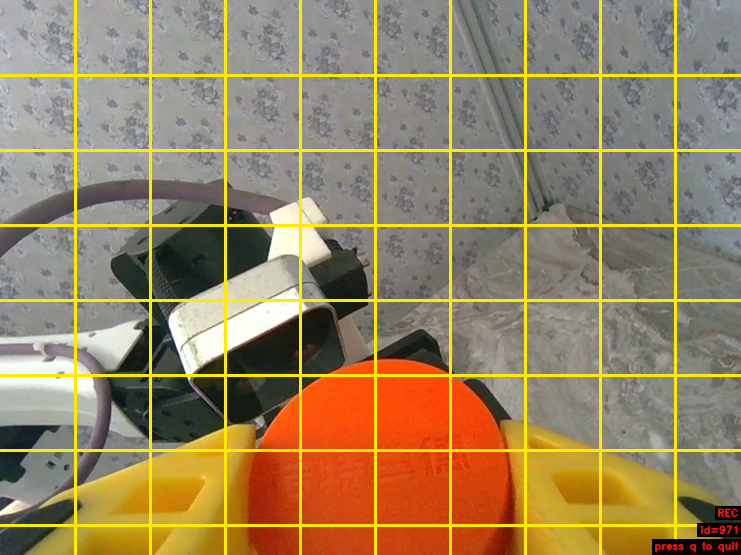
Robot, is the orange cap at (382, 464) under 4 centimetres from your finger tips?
yes
